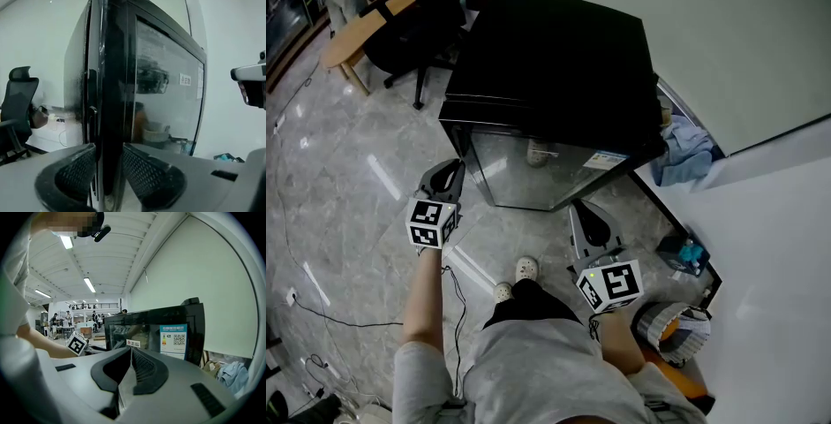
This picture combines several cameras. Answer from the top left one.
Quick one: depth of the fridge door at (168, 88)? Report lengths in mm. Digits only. 147
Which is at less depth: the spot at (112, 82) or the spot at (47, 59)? spot at (112, 82)
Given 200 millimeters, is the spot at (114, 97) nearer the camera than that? Yes.
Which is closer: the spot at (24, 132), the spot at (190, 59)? spot at (190, 59)
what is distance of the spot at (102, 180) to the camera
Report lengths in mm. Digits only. 101
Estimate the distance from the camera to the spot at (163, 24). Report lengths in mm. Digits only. 115
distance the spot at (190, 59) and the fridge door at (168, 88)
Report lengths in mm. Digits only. 90
